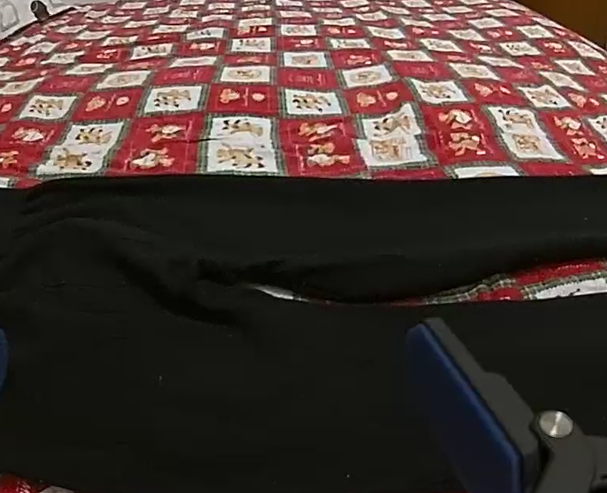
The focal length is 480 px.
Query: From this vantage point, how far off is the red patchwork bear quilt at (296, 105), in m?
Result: It's roughly 0.636 meters from the lens.
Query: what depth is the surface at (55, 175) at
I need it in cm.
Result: Depth: 46.7 centimeters.
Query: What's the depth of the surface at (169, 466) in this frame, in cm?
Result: Looks like 24.3 centimeters.
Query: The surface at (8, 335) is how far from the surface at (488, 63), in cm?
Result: roughly 86.1 centimeters
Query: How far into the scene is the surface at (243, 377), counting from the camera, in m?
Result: Depth: 0.288 meters.
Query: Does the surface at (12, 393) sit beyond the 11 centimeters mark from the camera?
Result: yes
